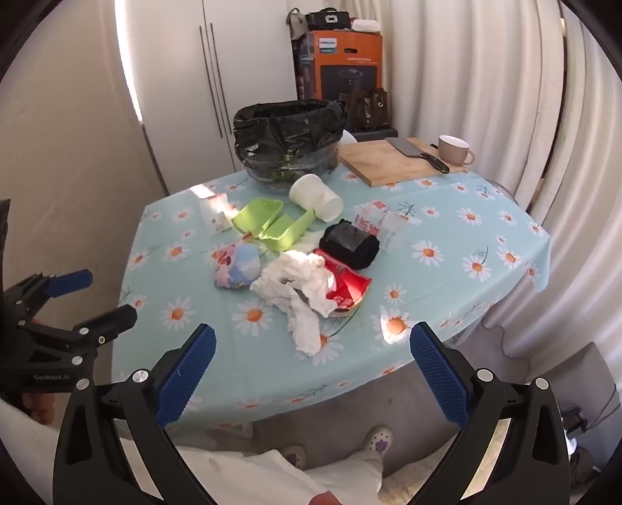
**Please report the distance between the lens and the spot at [355, 398]. Use cm.**
84.9 centimetres

**Please report the distance between the lens and the spot at [293, 63]. Use cm.**
112.7 centimetres

**Please report the distance between the lens and the spot at [236, 446]. Use cm.**
70.6 centimetres

**Please report the distance between the lens and the spot at [148, 190]. Use cm.**
103.5 centimetres

**Please report the distance between the lens and the spot at [134, 195]. Use cm.**
86.8 centimetres

